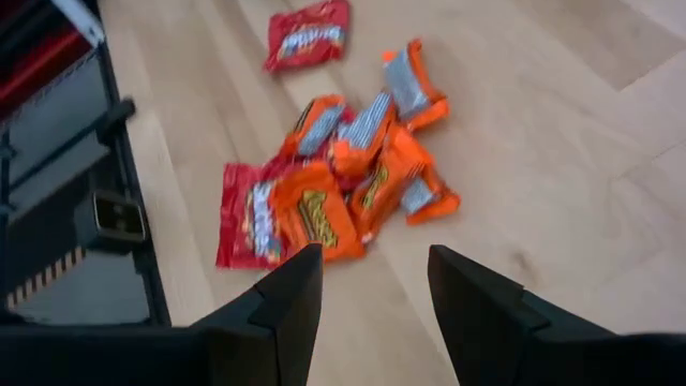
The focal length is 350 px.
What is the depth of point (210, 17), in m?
0.397
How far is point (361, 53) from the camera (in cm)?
30.5
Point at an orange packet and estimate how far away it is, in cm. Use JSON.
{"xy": [405, 159], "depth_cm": 23.3}
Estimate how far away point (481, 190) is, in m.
0.238
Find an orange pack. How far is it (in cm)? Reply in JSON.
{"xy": [306, 199], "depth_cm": 25.8}
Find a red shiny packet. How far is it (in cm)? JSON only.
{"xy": [308, 31], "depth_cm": 32.0}
